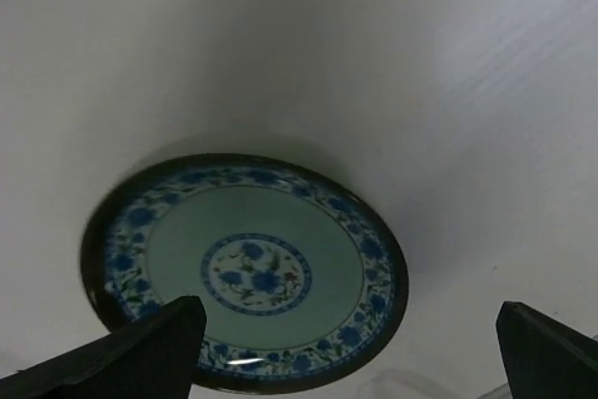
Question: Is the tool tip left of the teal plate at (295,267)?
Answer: no

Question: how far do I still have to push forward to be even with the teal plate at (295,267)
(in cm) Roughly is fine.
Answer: 7 centimeters

